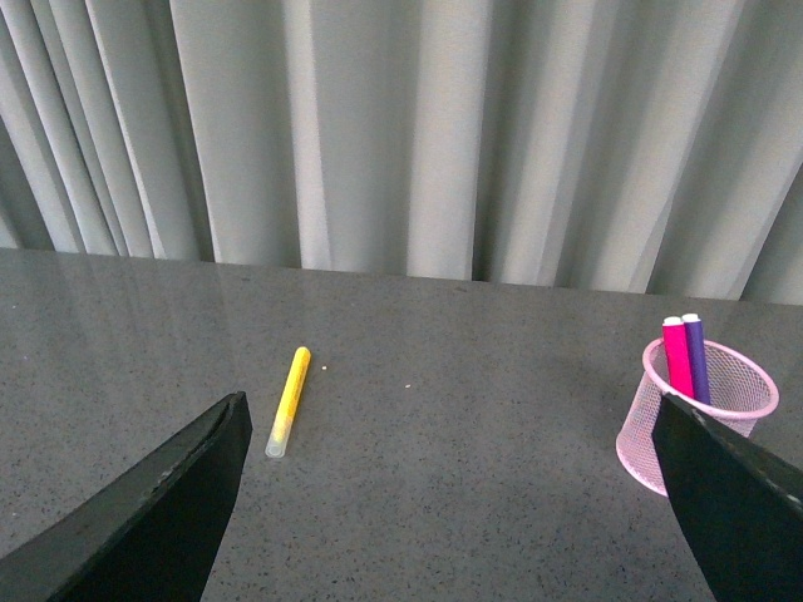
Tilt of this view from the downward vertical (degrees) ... 60
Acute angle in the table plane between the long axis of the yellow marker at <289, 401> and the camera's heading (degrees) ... 1
